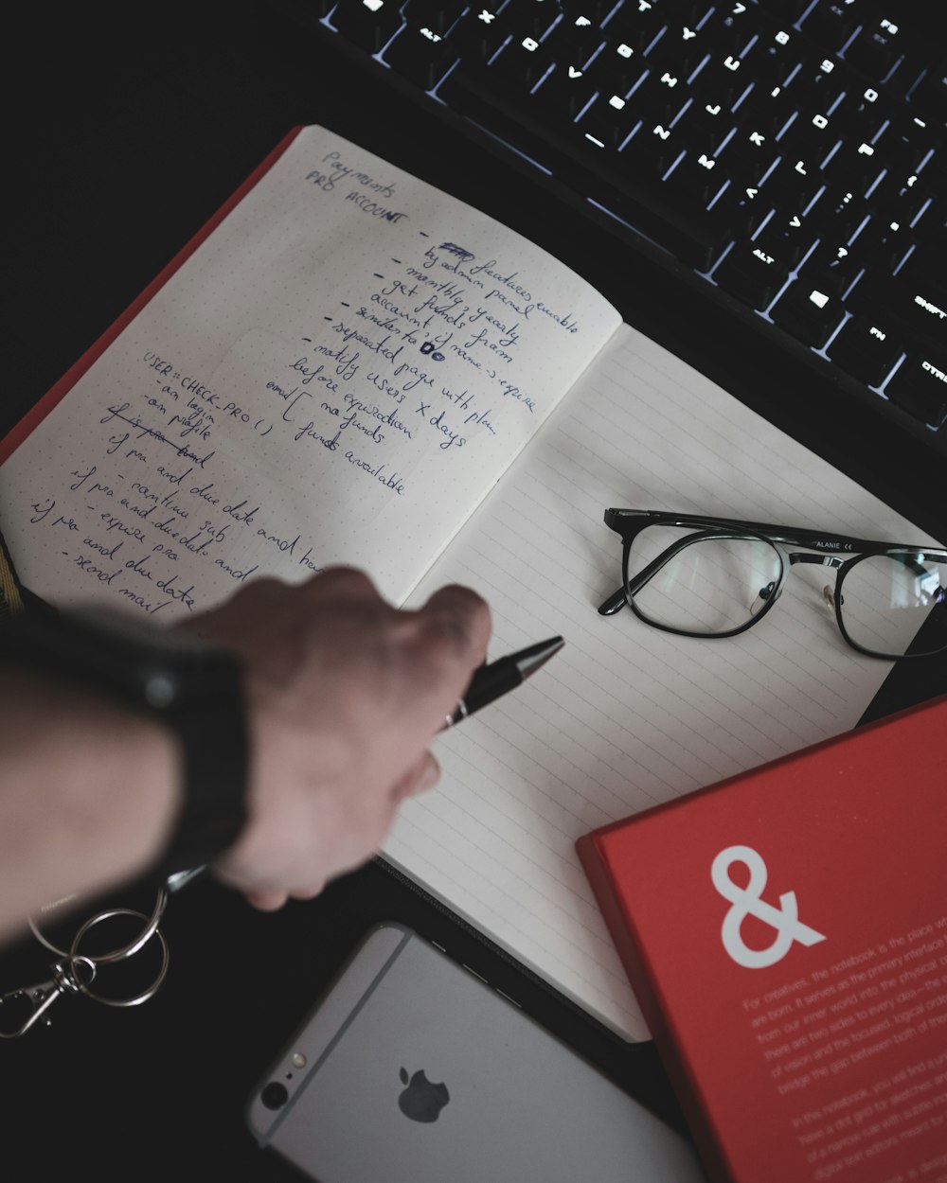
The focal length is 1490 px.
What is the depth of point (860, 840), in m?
0.428
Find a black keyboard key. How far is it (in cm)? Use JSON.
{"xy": [752, 274], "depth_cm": 45.8}
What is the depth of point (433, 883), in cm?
43.1
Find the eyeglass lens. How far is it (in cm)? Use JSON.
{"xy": [704, 578], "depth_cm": 46.8}
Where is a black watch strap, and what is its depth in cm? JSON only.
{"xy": [208, 780], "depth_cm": 32.5}
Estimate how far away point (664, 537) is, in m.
0.467
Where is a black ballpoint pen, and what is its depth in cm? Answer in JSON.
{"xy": [502, 677], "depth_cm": 40.5}
